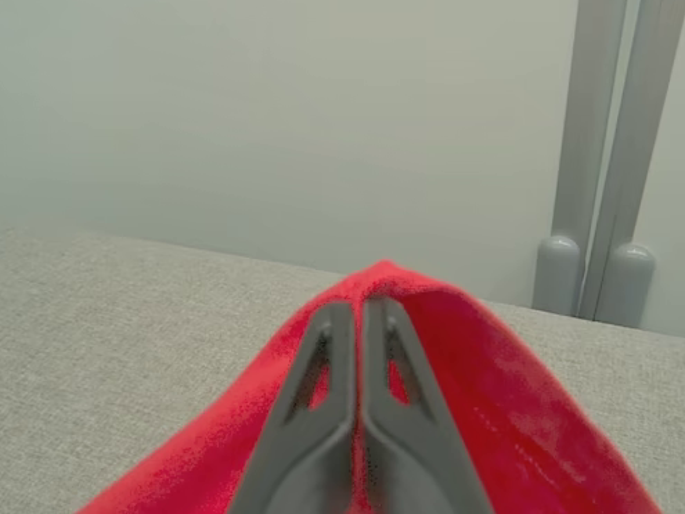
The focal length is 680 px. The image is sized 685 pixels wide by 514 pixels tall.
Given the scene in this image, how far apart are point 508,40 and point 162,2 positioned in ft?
1.091

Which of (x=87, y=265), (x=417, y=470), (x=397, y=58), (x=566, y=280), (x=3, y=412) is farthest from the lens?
(x=566, y=280)

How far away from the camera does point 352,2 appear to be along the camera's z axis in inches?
23.26

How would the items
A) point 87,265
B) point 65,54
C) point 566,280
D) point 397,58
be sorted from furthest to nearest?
1. point 65,54
2. point 566,280
3. point 397,58
4. point 87,265

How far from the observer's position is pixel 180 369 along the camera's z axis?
1.186ft

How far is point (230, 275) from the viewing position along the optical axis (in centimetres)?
44.5

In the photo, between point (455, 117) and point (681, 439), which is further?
point (455, 117)

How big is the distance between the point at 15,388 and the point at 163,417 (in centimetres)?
8.9

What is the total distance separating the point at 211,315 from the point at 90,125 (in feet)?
1.577

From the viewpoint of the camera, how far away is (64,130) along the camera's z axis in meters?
0.810

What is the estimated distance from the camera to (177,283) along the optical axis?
0.435m

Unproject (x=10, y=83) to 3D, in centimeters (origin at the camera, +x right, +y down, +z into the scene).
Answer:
(-39.0, -20.4, 79.9)

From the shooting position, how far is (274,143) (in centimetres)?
70.8

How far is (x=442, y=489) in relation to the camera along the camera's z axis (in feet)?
0.231

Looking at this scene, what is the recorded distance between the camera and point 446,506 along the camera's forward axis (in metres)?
0.068

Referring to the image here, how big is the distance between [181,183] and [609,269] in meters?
0.472

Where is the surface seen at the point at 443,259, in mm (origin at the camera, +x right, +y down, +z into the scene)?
(106, 3, 714)

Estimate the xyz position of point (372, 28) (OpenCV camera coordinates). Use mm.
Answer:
(27, -199, 598)

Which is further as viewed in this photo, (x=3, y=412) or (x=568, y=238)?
(x=568, y=238)

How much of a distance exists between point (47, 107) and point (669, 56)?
65.5 cm

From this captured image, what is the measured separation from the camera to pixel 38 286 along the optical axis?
1.445 feet

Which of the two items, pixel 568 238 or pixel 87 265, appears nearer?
pixel 87 265

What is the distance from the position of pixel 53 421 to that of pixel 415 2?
0.428 meters
